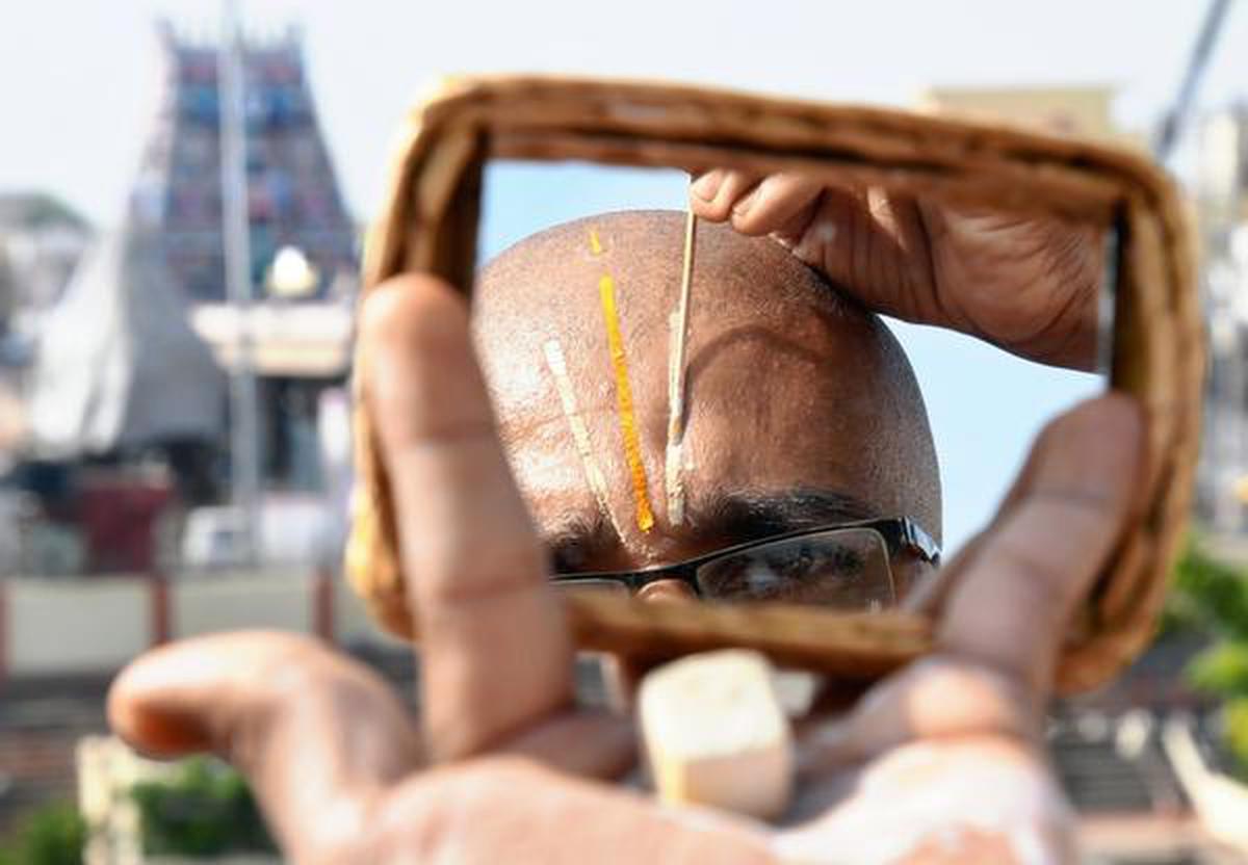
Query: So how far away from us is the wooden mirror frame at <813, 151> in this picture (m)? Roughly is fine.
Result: 0.66m
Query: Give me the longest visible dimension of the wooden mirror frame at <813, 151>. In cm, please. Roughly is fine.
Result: 14cm
